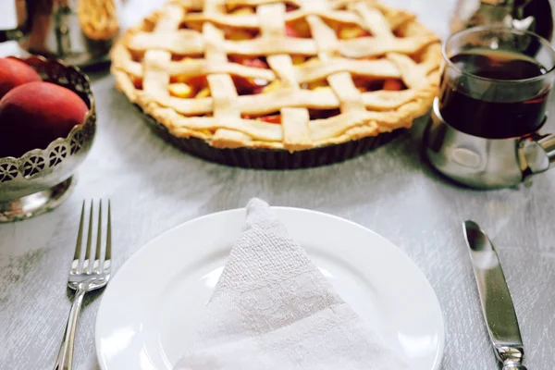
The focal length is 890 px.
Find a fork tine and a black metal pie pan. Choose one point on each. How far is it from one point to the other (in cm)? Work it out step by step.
Fork tine: pixel (90, 241), depth: about 57.4 cm
Black metal pie pan: pixel (272, 154), depth: about 63.1 cm
Gap across the image: about 13.2 cm
Depth gap = 63.1 - 57.4 = 5.7 cm
Straight-line distance = sqrt(gap across the image^2 + depth gap^2) = sqrt(13.2^2 + 5.7^2) = 14.4 cm
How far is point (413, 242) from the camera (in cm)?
59.6
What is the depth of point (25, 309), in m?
0.551
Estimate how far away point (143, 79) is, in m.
0.687
